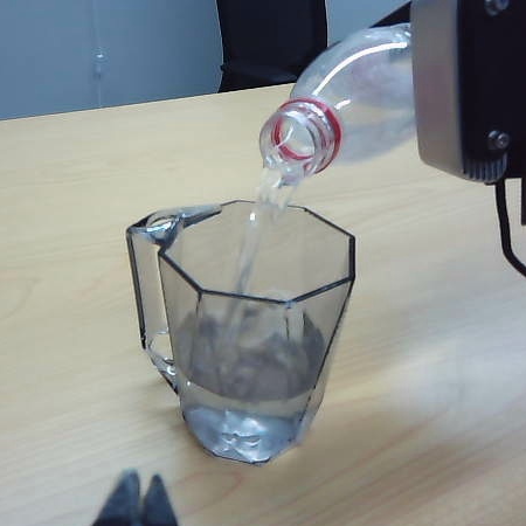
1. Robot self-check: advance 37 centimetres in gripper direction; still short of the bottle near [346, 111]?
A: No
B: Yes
A
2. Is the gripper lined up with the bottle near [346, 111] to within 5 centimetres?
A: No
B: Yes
A
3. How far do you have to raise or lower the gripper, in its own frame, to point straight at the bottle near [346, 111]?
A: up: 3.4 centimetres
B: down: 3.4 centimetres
A
